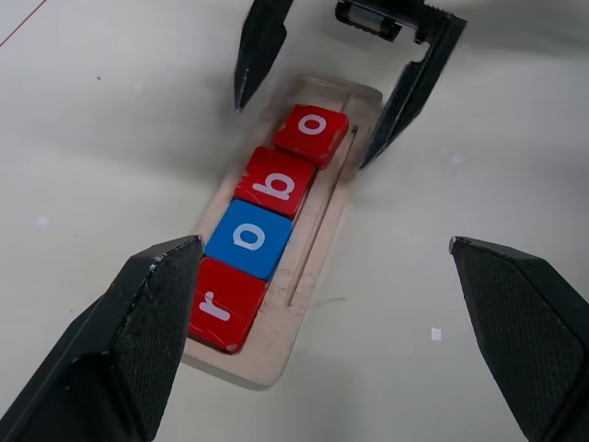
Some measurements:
nearer item, pixel (x=187, y=241) vs pixel (x=421, y=204) ... pixel (x=187, y=241)
closer to viewer pixel (x=471, y=304) vs pixel (x=319, y=139) ... pixel (x=471, y=304)
pixel (x=175, y=93) observed depth ... 0.21 m
